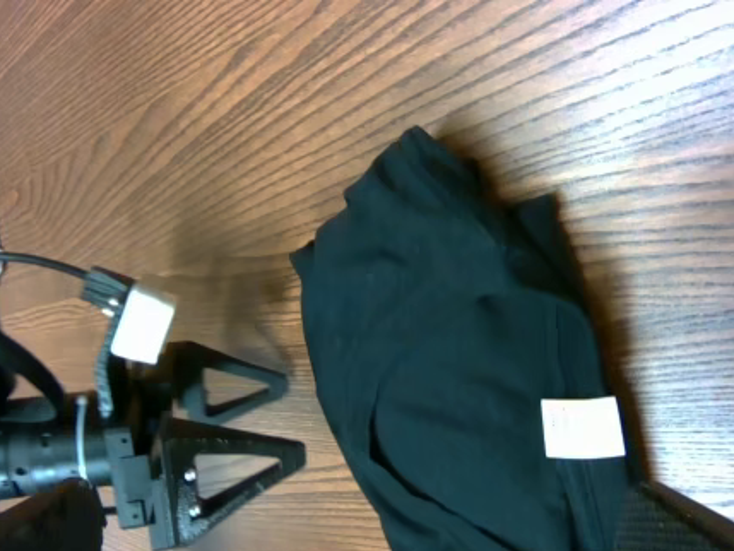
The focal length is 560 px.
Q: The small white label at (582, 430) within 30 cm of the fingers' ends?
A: Yes.
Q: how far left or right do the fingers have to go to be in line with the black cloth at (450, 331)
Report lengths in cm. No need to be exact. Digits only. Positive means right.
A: 4
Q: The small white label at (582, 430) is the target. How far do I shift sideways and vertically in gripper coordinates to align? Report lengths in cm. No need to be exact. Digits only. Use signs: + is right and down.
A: [10, 8]
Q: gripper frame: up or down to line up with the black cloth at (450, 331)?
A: down
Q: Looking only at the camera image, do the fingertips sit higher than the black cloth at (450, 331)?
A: No.
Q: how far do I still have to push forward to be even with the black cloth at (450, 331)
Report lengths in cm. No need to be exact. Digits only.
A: 18
